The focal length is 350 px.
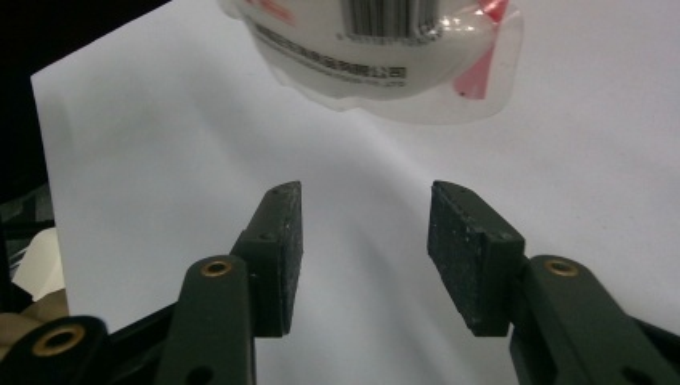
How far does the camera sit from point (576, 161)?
164 millimetres

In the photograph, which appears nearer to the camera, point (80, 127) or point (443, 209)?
point (443, 209)

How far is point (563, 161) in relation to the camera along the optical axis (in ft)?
0.54

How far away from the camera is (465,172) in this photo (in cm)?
17.4

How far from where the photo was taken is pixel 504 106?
19.2 centimetres

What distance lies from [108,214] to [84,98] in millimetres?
147

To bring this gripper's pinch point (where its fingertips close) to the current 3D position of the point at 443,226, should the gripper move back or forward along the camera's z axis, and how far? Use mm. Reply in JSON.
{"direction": "back", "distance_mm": 19}

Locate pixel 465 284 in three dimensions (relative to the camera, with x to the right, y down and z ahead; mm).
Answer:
(29, 21, 81)

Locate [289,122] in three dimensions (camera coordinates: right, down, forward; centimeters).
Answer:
(-3.2, -4.4, 22.3)

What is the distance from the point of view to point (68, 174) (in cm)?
25.1

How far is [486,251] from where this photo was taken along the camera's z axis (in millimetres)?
72

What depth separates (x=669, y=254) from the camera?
0.436ft

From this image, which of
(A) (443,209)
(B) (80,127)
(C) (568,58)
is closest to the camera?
(A) (443,209)

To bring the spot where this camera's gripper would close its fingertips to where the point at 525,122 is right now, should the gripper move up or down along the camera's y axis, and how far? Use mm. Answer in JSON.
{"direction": "up", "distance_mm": 43}

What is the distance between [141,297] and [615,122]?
254mm

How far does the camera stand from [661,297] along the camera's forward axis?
12.6cm

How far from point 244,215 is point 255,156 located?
0.04 meters

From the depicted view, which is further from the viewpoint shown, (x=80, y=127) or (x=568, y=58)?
(x=80, y=127)

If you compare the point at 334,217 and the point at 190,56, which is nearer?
the point at 334,217

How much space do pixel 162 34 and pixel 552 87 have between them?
332mm

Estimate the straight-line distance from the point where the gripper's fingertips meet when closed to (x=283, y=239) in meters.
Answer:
0.04

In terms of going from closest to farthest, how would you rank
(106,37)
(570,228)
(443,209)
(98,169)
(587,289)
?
(587,289)
(443,209)
(570,228)
(98,169)
(106,37)

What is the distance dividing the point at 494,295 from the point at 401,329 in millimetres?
75

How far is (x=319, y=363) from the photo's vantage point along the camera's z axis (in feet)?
0.47

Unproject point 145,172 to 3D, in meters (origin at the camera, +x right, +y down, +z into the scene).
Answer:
(-0.130, -0.013, 0.232)

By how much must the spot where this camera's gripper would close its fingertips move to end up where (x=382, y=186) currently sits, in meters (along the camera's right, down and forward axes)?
(0.013, -0.009, 0.068)
